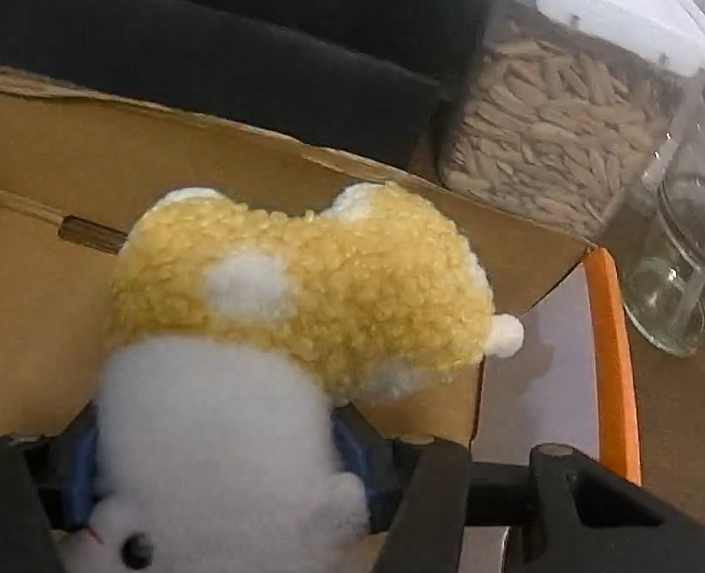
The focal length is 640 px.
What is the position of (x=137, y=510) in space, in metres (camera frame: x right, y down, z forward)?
(-0.032, 0.035, 0.090)

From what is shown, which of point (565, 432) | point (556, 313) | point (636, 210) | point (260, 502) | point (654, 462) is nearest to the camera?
point (260, 502)

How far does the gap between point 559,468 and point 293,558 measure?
4.2cm

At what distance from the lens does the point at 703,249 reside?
279 mm

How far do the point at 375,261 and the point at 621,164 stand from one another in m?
0.206

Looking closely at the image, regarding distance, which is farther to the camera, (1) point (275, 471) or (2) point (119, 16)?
(2) point (119, 16)

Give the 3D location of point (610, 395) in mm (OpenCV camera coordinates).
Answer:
(72, 30, 164)

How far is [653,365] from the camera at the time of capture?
0.282 m

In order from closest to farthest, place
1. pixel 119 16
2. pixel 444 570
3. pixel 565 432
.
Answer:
pixel 444 570
pixel 565 432
pixel 119 16

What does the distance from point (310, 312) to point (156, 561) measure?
0.058 m

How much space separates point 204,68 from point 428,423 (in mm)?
192

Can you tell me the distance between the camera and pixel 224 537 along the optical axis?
89mm

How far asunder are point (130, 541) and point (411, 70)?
9.22 inches

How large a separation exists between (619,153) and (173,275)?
23.7cm

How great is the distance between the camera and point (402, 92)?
0.907 ft

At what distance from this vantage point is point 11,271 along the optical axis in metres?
0.220

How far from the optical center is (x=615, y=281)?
19.4 centimetres

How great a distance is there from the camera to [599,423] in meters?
0.162

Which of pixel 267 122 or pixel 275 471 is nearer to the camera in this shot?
pixel 275 471

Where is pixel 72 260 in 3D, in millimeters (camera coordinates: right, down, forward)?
(-109, -10, 231)

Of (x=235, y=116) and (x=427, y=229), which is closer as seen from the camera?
(x=427, y=229)

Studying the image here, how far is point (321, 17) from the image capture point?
0.857 ft

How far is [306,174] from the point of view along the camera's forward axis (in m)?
0.208
